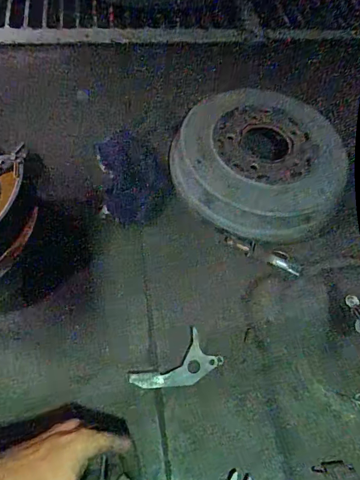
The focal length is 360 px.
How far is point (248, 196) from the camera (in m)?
0.528
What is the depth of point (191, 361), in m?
0.438
